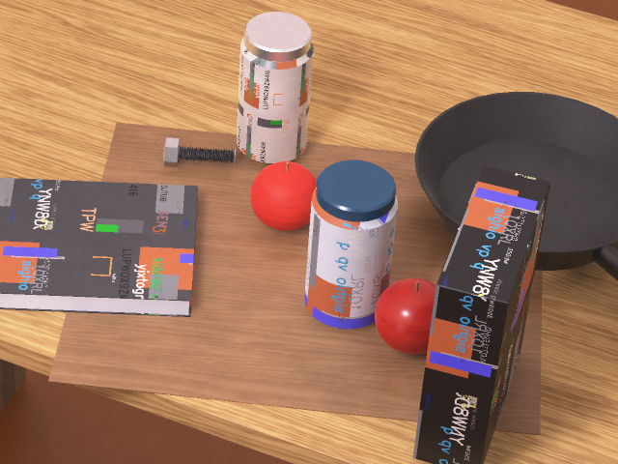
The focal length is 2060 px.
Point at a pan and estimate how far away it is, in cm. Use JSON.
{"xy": [534, 149], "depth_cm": 207.0}
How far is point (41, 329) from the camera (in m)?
1.847
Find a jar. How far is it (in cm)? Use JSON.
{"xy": [274, 87], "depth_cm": 196.4}
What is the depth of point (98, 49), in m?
2.159
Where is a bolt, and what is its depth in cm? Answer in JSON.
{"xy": [193, 154], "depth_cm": 201.4}
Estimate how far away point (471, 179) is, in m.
2.029
